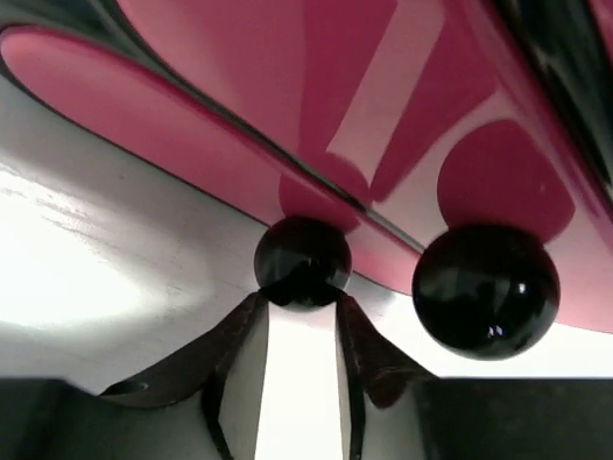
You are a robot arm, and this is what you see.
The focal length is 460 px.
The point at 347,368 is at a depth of 3.3 inches.
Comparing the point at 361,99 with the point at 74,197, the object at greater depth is the point at 74,197.
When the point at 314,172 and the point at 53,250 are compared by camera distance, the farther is the point at 53,250.
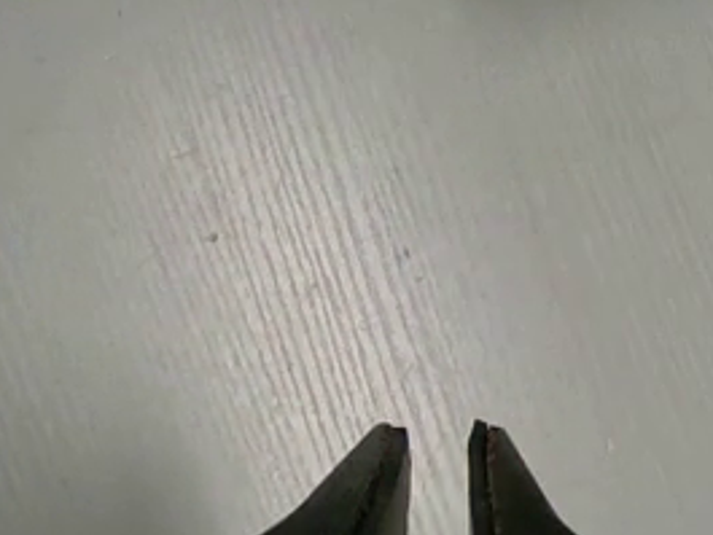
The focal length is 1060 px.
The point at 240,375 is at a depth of 11.5 inches.
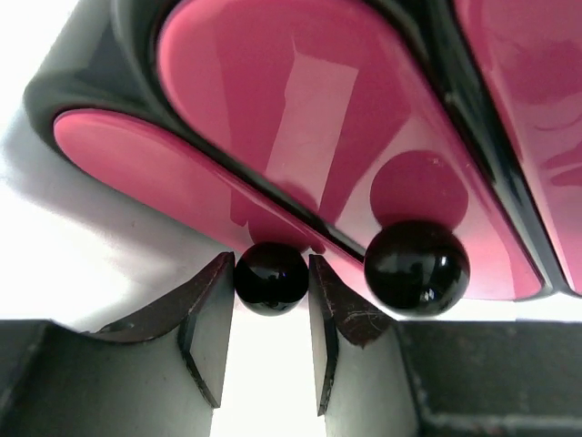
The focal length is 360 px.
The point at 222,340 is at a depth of 4.7 inches.
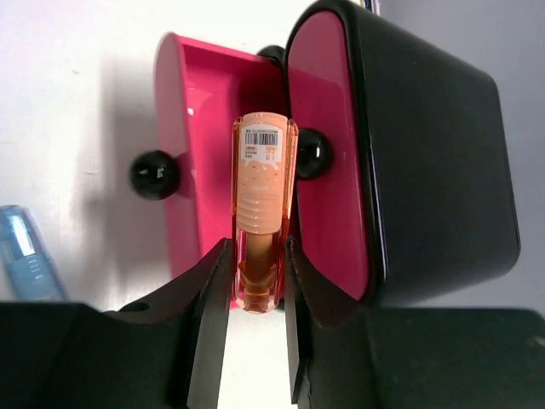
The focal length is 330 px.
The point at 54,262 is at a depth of 9.5 inches.
